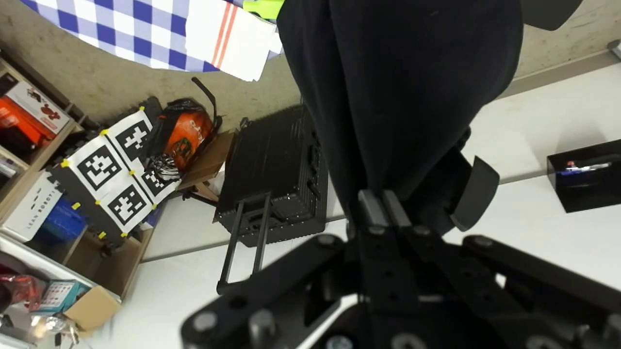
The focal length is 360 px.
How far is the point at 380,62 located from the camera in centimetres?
19.4

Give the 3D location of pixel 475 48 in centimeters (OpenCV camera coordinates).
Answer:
(9.3, -7.1, 20.0)

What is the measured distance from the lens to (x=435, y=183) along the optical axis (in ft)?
0.695

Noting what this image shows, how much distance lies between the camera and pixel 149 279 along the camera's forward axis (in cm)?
180.2

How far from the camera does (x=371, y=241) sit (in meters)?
0.122

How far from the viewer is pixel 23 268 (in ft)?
4.938

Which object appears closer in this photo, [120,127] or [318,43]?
[318,43]

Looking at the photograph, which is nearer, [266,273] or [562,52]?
[266,273]

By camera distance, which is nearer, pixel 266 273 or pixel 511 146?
pixel 266 273

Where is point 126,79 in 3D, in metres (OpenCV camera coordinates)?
(-0.853, -0.443, 1.650)

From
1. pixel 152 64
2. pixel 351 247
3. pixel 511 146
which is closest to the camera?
pixel 351 247

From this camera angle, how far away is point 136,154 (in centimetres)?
173.3

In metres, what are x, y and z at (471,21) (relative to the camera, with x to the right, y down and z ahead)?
(0.090, -0.086, 0.200)

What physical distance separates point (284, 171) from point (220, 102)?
0.577 m

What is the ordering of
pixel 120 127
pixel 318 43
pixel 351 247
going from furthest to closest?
pixel 120 127
pixel 318 43
pixel 351 247

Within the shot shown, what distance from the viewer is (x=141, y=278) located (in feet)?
6.000

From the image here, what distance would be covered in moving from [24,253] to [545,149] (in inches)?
82.21

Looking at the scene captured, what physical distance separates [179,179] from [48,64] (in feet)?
2.514

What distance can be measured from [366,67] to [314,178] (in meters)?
1.285

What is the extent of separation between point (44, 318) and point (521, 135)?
2.138m

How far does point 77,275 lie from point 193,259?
1.604ft

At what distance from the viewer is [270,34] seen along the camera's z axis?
729 millimetres

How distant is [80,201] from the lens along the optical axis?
1.551 metres
